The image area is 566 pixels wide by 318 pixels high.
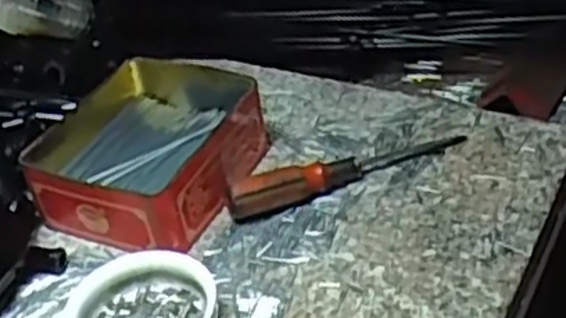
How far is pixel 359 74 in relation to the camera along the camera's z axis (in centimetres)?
64.9

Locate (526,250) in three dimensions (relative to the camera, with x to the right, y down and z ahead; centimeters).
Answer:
(13.1, 4.9, 44.2)

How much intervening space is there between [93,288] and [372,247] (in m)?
0.15

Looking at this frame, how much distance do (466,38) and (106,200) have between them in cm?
29.8

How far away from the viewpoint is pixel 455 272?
43.5 centimetres

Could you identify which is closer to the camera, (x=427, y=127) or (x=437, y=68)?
(x=427, y=127)

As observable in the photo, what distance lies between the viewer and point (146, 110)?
1.901 feet

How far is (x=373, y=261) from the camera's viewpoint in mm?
451

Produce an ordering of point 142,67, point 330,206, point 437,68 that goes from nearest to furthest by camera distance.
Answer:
1. point 330,206
2. point 142,67
3. point 437,68

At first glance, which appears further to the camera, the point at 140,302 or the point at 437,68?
the point at 437,68

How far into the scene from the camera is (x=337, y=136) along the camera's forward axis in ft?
1.78

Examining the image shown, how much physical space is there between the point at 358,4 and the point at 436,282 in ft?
0.89

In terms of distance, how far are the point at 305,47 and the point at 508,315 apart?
289mm

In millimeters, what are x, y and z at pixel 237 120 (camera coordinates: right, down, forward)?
(-28, -25, 542)

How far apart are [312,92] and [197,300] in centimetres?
20.7

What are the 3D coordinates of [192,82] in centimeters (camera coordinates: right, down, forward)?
(-5.9, -5.0, 55.4)

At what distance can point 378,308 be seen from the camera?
42.4 centimetres

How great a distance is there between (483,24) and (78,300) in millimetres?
352

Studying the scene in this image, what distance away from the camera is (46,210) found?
0.50 metres

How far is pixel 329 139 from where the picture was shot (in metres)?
0.54

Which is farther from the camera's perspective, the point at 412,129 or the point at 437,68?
the point at 437,68

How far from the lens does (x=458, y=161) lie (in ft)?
1.66

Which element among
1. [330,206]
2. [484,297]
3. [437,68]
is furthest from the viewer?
[437,68]
